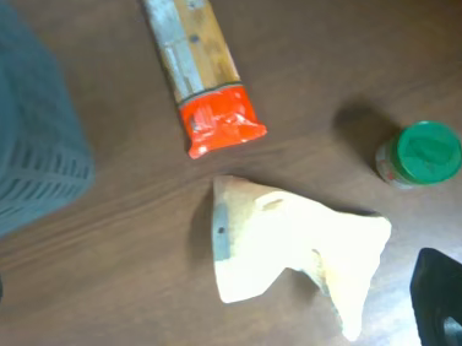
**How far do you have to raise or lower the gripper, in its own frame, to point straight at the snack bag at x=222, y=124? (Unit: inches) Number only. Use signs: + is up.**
-5.4

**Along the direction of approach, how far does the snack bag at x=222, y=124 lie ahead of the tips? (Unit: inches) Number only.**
15.1

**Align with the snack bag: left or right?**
right

